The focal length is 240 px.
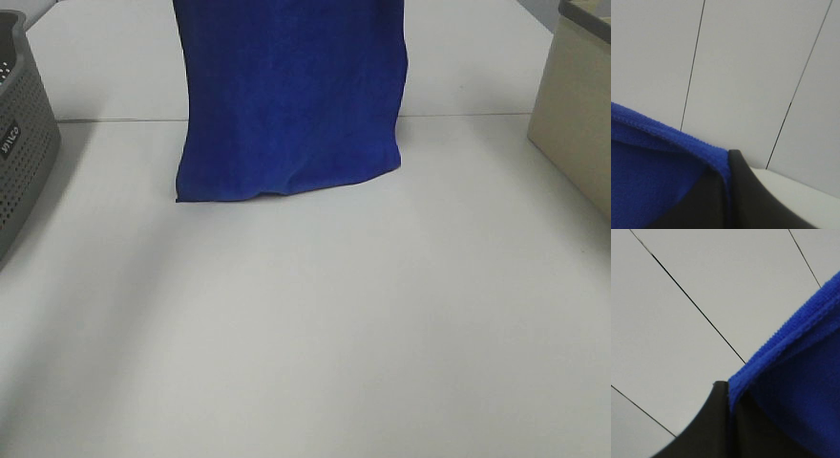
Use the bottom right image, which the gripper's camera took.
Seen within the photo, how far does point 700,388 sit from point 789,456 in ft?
2.75

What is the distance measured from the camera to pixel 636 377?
81.5 centimetres

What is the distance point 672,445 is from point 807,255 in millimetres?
862

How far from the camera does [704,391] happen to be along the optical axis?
88.8 cm

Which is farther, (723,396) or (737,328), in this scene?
(737,328)

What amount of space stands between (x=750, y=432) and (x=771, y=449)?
11 mm

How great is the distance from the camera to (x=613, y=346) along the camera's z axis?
0.77m

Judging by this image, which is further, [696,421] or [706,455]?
[696,421]

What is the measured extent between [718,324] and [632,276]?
0.30 metres

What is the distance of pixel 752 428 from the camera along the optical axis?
0.08m

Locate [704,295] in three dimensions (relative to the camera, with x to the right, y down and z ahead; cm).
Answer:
(-6.7, -15.4, 77.6)

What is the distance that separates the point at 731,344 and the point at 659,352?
9.59 inches

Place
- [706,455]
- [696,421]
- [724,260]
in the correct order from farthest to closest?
[724,260], [696,421], [706,455]

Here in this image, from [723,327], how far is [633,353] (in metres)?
0.30

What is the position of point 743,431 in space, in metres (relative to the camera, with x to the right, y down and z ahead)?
(0.006, 0.027, 0.076)

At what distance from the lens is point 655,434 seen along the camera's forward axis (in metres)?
0.85

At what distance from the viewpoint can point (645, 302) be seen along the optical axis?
0.74 meters

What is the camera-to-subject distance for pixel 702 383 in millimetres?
875

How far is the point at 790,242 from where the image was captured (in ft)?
2.57

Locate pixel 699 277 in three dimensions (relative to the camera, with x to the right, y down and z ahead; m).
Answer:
(-0.079, -0.206, 0.755)

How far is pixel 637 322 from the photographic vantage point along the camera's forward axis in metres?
0.76

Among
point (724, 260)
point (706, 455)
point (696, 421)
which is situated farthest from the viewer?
point (724, 260)

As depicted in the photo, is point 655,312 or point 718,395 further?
point 655,312
